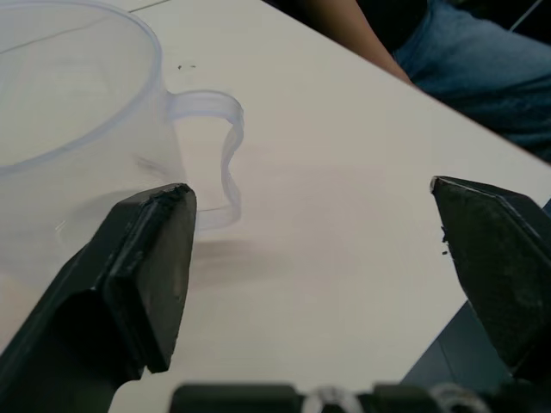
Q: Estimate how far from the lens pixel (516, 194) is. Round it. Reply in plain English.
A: Pixel (516, 194) appears at a camera distance of 7 centimeters.
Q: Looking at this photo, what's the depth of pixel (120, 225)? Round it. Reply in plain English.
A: The distance from the camera to pixel (120, 225) is 7 centimeters.
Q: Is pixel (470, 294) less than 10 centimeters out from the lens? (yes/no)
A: yes
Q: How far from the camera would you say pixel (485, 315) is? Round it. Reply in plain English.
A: The camera's distance to pixel (485, 315) comes out to 7 centimeters.
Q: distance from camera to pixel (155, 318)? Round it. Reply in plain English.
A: The camera is separated from pixel (155, 318) by 6 centimeters.
